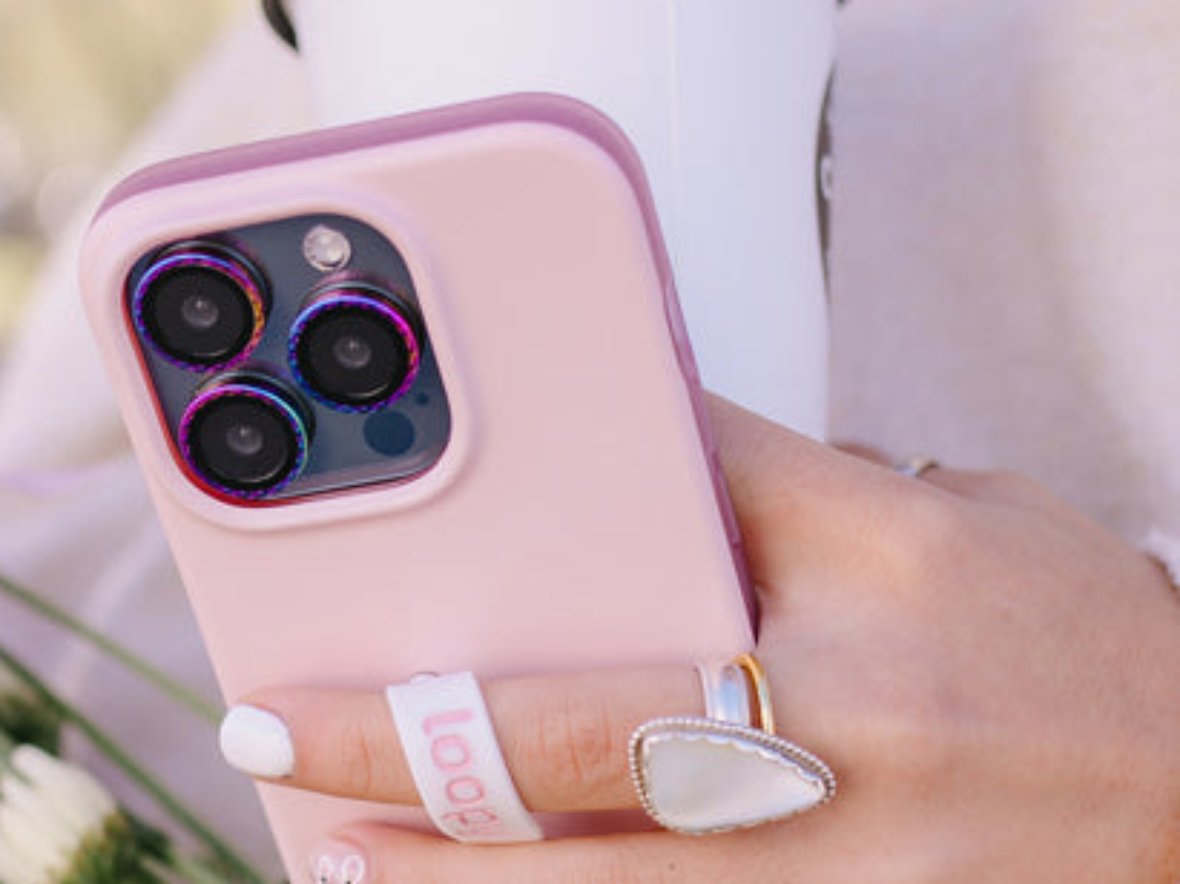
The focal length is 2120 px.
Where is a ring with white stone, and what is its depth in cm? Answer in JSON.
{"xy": [724, 759], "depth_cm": 28.4}
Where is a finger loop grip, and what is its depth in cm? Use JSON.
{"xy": [457, 759], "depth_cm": 29.8}
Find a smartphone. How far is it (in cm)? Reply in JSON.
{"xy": [417, 449], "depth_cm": 28.9}
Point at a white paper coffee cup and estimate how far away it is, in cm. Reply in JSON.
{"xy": [610, 12], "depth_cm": 31.0}
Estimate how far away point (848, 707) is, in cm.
29.6
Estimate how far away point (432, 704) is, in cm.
29.7
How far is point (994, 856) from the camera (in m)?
0.307
